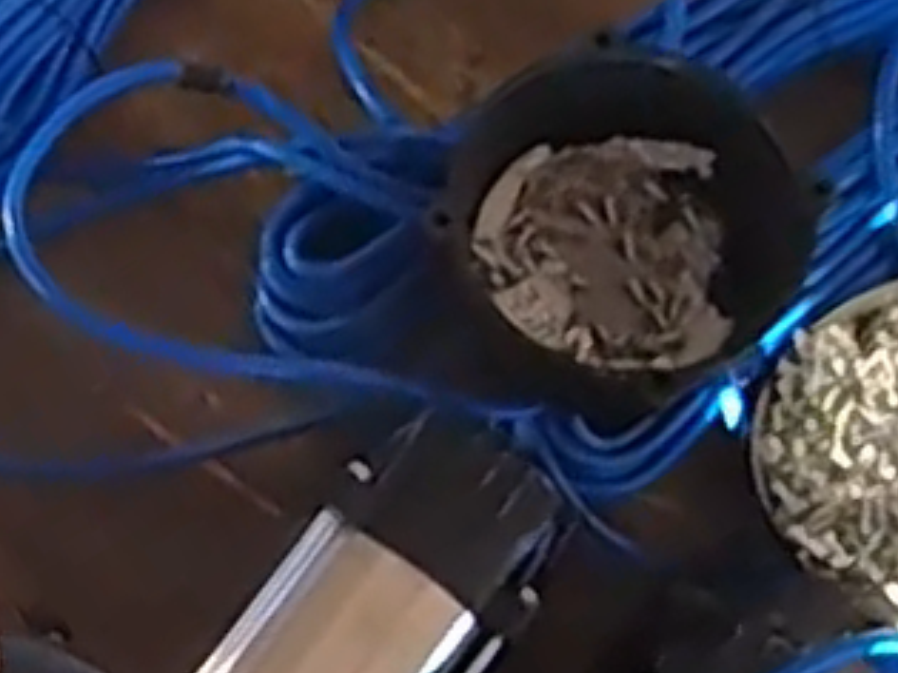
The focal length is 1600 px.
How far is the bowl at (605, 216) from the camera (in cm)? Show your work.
Edges: (472, 325), (770, 127)
Actual span ≈ 13.5 cm
Span in the image = √((770 - 472)² + (325 - 127)²) = 358 px
Distance from the camera = focal length × actual span / span in the image = 1600 × 13.5 / 358 = 60.3 cm
